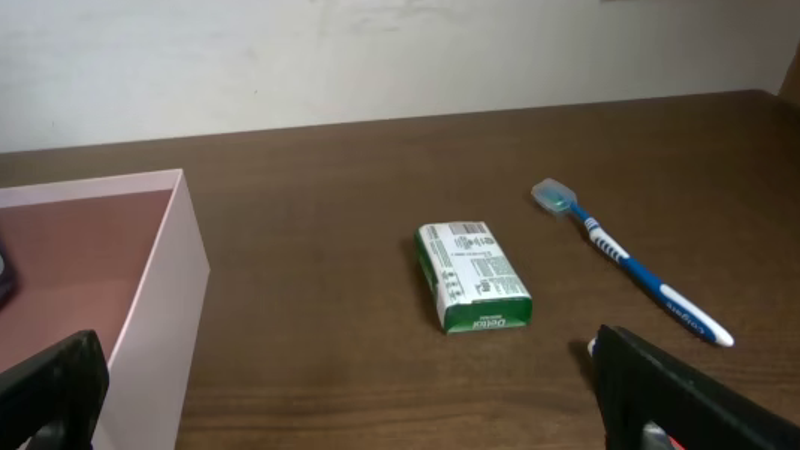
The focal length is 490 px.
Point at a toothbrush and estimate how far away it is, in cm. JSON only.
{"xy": [555, 196], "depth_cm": 42.1}
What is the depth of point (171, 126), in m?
0.624
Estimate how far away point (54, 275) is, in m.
0.374
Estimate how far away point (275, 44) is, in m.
0.581
